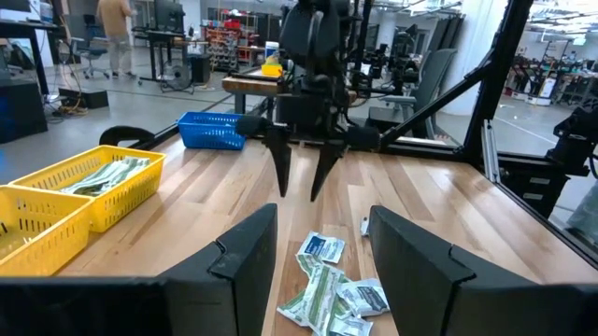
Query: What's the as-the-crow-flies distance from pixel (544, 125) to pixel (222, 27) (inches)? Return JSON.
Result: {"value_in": 156.4}
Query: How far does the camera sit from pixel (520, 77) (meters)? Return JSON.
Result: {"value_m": 3.883}
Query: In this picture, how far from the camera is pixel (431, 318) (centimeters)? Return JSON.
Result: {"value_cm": 6.8}
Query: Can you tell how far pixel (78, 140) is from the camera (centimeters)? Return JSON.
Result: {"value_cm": 275.5}
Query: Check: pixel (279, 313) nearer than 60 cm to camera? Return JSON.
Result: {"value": true}
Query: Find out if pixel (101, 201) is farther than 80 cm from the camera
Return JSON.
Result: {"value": false}
